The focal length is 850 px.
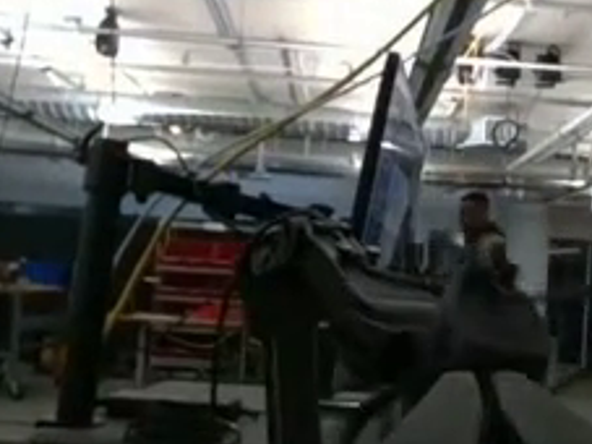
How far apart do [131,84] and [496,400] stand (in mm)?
5700

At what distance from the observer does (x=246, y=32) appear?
17.349 feet

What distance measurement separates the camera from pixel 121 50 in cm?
558.2

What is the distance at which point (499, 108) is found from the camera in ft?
17.46

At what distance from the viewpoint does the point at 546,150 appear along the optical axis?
5240 millimetres

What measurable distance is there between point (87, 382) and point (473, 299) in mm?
841

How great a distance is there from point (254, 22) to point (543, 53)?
1.78 m

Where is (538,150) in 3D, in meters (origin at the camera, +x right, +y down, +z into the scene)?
(1.548, -0.457, 5.249)

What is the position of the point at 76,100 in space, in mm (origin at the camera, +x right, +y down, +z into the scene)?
(-1384, -775, 5719)

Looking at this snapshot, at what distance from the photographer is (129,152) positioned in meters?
1.23

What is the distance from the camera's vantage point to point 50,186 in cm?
573.6

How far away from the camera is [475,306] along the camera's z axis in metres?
0.47

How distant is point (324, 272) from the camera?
2.177ft

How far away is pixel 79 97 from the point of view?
224.71 inches

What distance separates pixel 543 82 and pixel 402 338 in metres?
5.05

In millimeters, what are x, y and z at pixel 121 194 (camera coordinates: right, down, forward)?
(-239, -37, 1228)

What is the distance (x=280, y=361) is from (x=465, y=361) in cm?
31.7

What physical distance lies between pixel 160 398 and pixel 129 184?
0.32 metres
